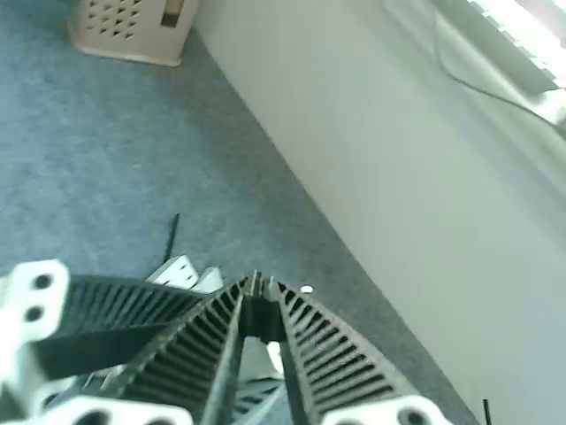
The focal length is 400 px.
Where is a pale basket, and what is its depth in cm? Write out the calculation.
Pixel: (133, 30)
Endpoints: (70, 33), (188, 33)
Apparent size = 188 − 70 = 118 px
True size ≈ 14.7 cm
Distance from the camera = focal length × true size / apparent size = 400 × 14.7 / 118 = 49.8 cm
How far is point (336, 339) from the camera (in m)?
0.10
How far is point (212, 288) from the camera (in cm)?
38.4
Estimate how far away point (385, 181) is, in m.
0.46
